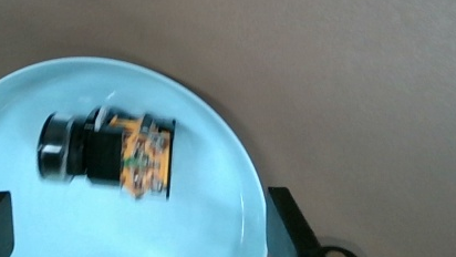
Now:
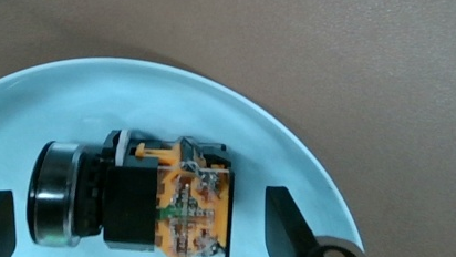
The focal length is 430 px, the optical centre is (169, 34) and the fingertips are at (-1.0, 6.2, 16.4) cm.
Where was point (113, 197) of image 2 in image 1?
[93, 152]
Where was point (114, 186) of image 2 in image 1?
[93, 145]
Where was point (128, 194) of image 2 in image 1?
[102, 150]
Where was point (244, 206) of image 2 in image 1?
[185, 161]
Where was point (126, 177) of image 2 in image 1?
[101, 139]
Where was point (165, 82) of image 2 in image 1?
[133, 73]
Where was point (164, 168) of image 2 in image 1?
[127, 133]
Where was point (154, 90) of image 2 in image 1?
[126, 78]
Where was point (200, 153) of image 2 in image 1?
[155, 123]
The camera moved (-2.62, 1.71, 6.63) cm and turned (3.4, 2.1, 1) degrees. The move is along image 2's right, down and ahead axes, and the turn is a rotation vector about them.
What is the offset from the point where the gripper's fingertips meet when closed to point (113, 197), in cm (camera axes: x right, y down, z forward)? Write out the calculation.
Same point in image 1: (93, 152)
Lens distortion: small
With the camera's turn undone = (93, 152) rotated by (-3.4, -2.1, -1) degrees = (77, 182)
Shift in x = 77 - 113 = -36 px
Pixels from centre = 77 - 169 = -92 px
Depth = (focal length × move right - pixels from centre × move ahead) / shift = (430 × (-2.62) - (-92) × 6.63) / (-36) = (-1126.6 - (-609.96)) / (-36) = -516.64 / (-36) = 14.4 cm
Right of the camera = (x - centre x) × depth / focal length = (113 - 169) × 14.4 / 430 = -1.9 cm
Down from the camera = (y - centre y) × depth / focal length = (197 - 34) × 14.4 / 430 = 5.5 cm
Offset = (right, down, depth) - fingertips = (-1.9, 5.5, 14.4) - (-1.0, 6.2, 16.4) = (-0.9, -0.7, -2.0) cm
Between the fingers? yes
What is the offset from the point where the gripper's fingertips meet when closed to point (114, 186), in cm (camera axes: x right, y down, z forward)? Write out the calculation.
Same point in image 1: (93, 145)
Lens distortion: small
With the camera's turn undone = (93, 145) rotated by (-3.4, -2.1, -1) degrees = (77, 175)
Shift in x = 77 - 114 = -37 px
Pixels from centre = 77 - 169 = -92 px
Depth = (focal length × move right - pixels from centre × move ahead) / shift = (430 × (-2.62) - (-92) × 6.63) / (-37) = (-1126.6 - (-609.96)) / (-37) = -516.64 / (-37) = 14.0 cm
Right of the camera = (x - centre x) × depth / focal length = (114 - 169) × 14.0 / 430 = -1.8 cm
Down from the camera = (y - centre y) × depth / focal length = (186 - 34) × 14.0 / 430 = 4.9 cm
Offset = (right, down, depth) - fingertips = (-1.8, 4.9, 14.0) - (-1.0, 6.2, 16.4) = (-0.8, -1.3, -2.4) cm
Between the fingers? maybe
